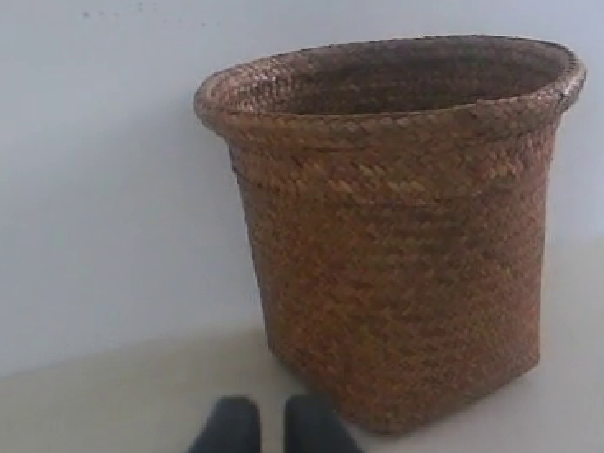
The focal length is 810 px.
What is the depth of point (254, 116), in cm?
47.4
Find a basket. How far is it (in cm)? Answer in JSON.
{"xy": [394, 270], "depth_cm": 48.1}
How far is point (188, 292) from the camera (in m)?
0.69
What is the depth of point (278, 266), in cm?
53.5
